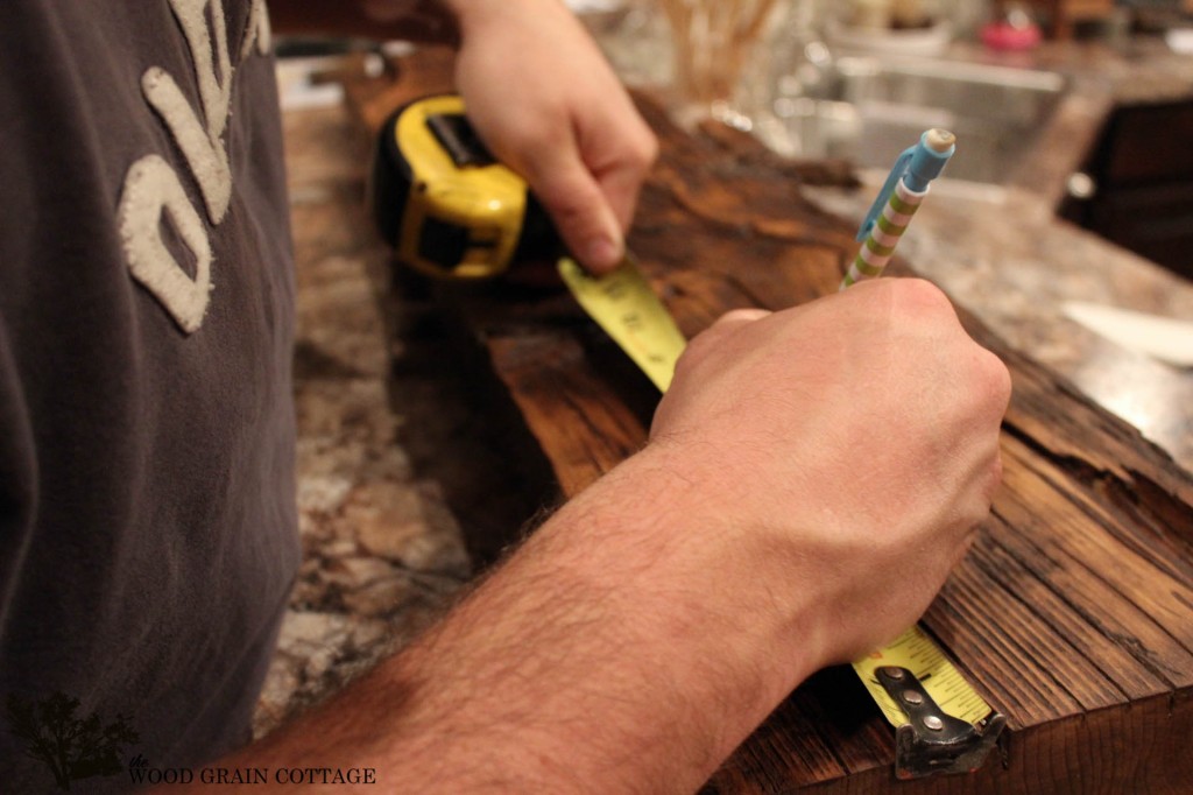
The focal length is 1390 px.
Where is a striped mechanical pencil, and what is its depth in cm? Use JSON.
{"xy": [898, 203], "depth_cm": 43.9}
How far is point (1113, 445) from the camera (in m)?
0.522
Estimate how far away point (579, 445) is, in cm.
52.0
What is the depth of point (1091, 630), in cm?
43.7
